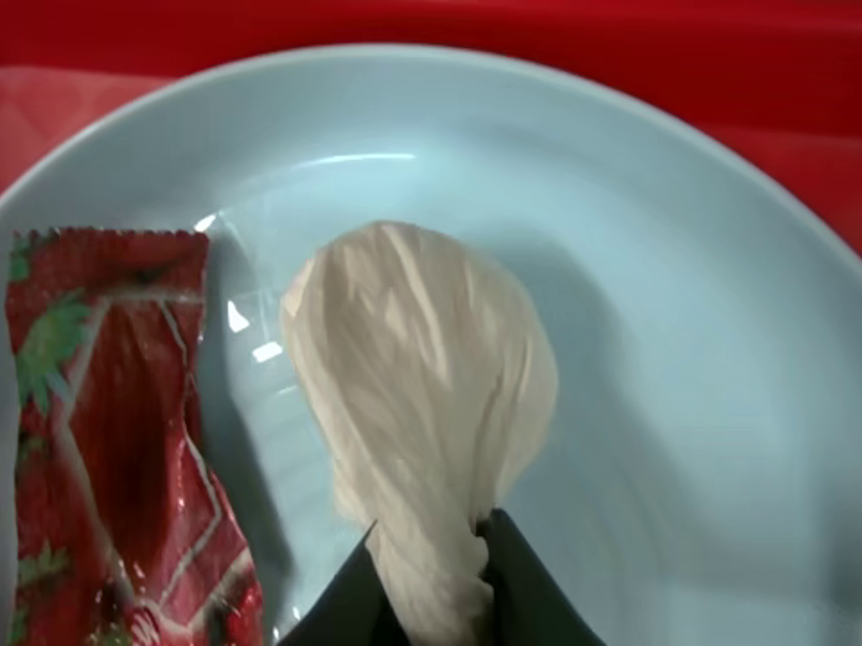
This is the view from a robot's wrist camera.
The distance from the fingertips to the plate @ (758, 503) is 5 cm.
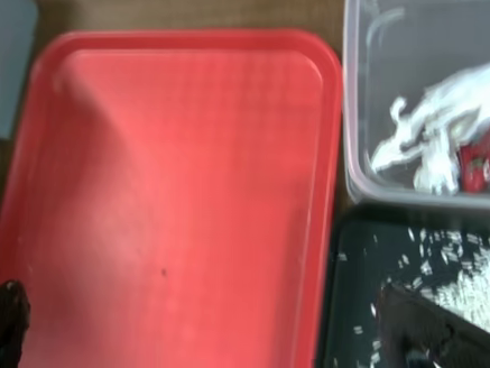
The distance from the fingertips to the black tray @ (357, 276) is 21 cm.
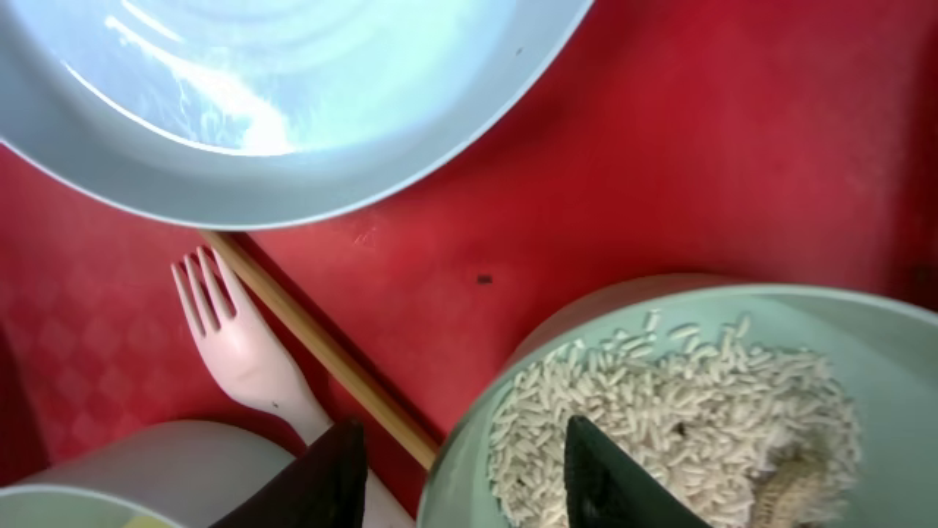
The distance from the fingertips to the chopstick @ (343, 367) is 5 cm.
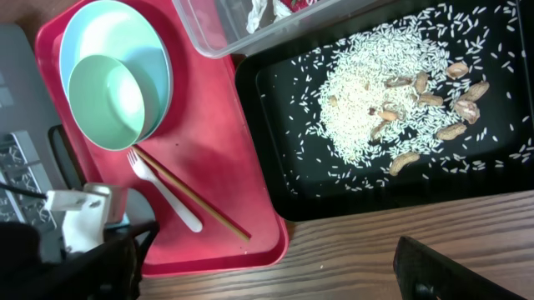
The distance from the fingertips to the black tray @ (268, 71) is 25 cm.
